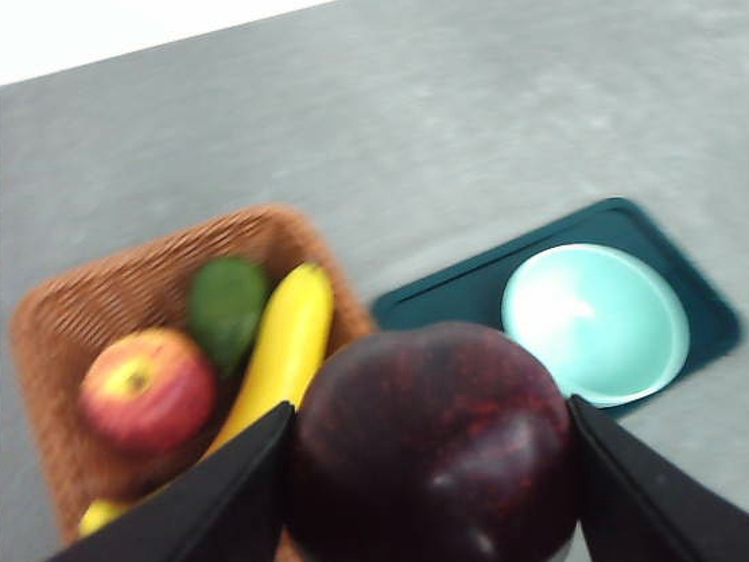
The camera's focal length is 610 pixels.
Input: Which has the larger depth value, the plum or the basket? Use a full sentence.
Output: Between the plum and the basket, the one lying at greater depth is the basket.
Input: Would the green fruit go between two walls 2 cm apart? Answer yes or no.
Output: no
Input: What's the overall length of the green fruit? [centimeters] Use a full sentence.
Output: At full length, the green fruit measures close to 6.9 cm.
